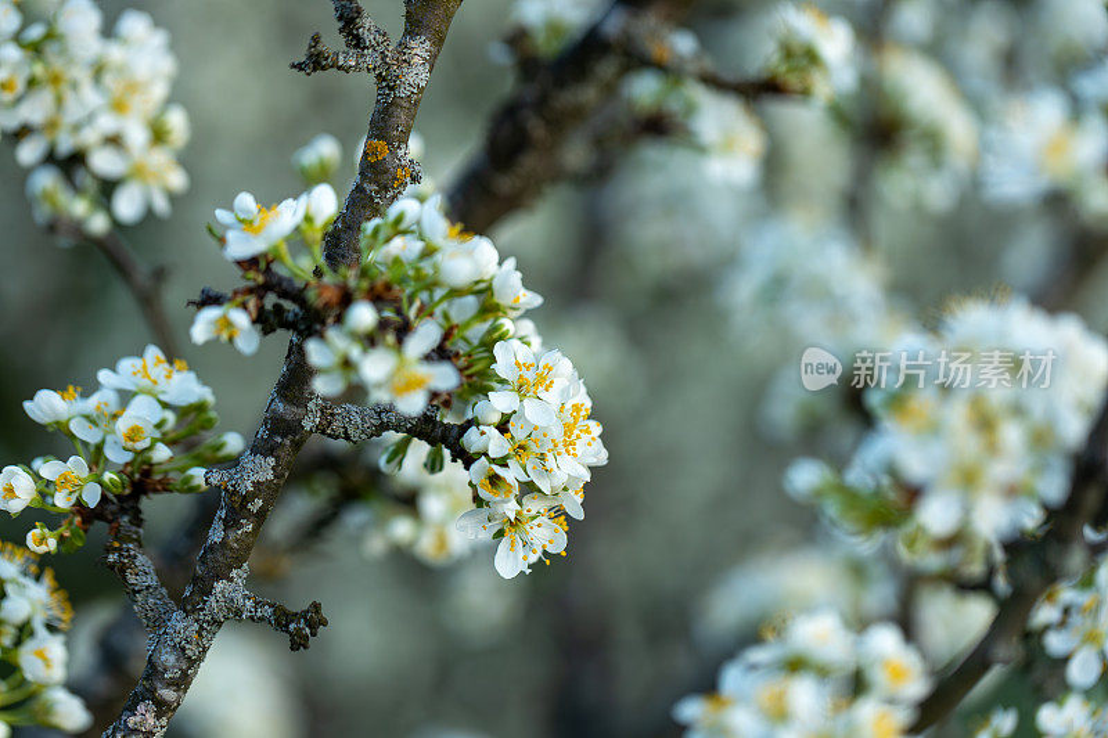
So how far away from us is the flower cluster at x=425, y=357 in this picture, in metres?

0.327 metres

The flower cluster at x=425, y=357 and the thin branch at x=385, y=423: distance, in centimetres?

1.8 centimetres

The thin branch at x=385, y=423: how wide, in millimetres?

6 millimetres

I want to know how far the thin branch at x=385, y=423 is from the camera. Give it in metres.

0.333 metres

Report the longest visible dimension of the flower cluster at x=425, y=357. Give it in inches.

4.0 inches

